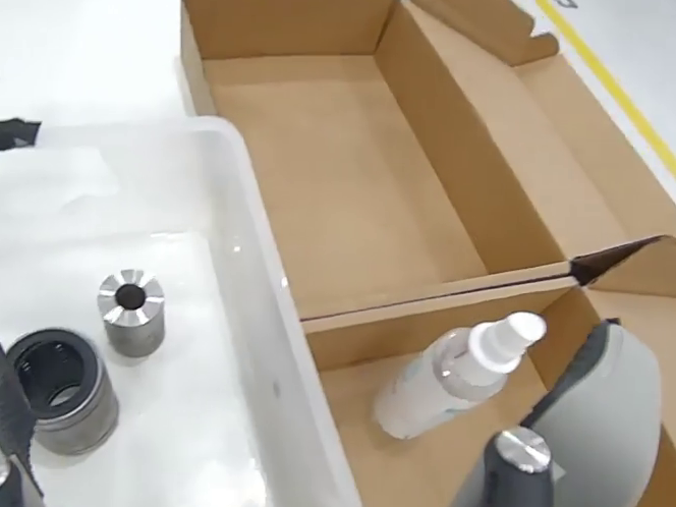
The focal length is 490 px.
Question: Tell me the actual length of the metal cylinder at pixel x=130, y=297. In millimeters, please.
Answer: Around 55 mm

Question: At what distance from the camera does the metal cylinder at pixel x=130, y=297 appear? In millimeters, please.
Answer: Around 290 mm

Question: Depth reading at the small white bottle? In millimeters, please.
Answer: Around 229 mm

